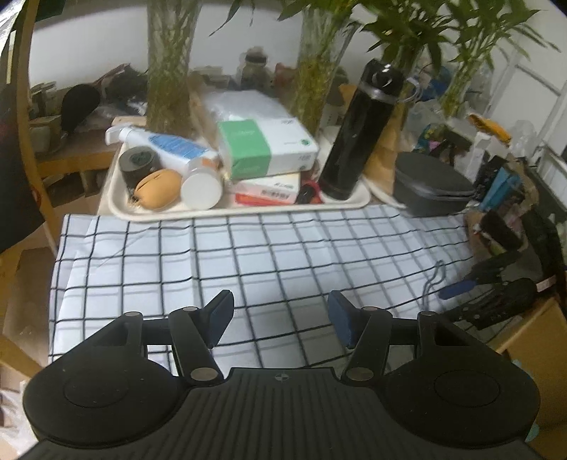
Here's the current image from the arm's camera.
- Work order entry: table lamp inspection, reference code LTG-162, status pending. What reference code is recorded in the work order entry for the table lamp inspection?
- LTG-162
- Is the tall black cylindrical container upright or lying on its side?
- Upright, leaning slightly
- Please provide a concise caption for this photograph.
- A black gripper is positioned over a table with a checked cloth and a tray of assorted items.
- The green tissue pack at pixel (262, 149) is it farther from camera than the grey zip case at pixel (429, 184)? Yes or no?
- no
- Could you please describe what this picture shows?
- The picture shows a black gripper in the foreground above a white cloth with dark grid lines, with a pale tray of assorted items, a dark rounded case and leafy plants in glass vases beyond it.
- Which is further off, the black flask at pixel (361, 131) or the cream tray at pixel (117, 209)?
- It would be the black flask.
